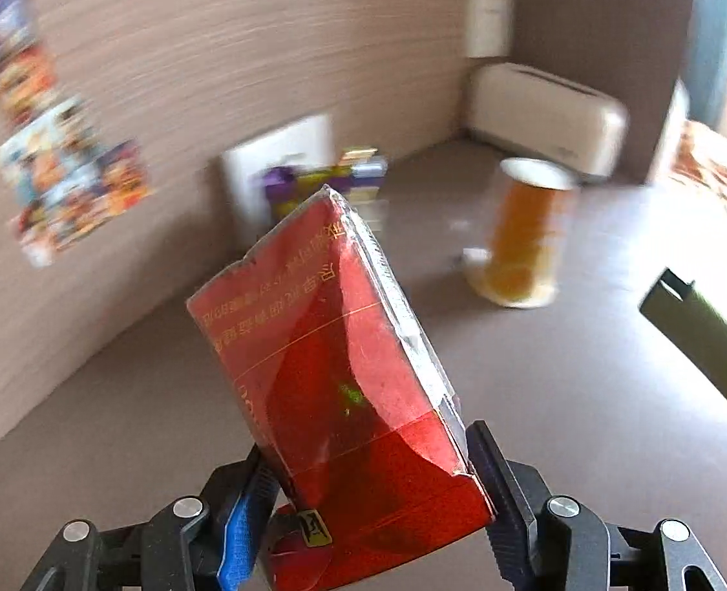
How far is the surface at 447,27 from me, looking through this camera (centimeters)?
The distance from the camera to the surface at 447,27 is 34.1 centimeters.
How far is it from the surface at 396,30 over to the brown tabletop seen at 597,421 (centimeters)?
Measured in 3D, the distance from the surface at 396,30 to the brown tabletop seen at 597,421 is 34.6 centimeters.
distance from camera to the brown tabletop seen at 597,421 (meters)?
The range from the camera to the brown tabletop seen at 597,421 is 0.195 meters.
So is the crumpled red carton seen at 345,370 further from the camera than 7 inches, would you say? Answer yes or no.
No
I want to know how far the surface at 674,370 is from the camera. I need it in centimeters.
The distance between the lens and the surface at 674,370 is 21.5 centimeters.
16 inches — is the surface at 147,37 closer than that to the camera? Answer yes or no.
Yes
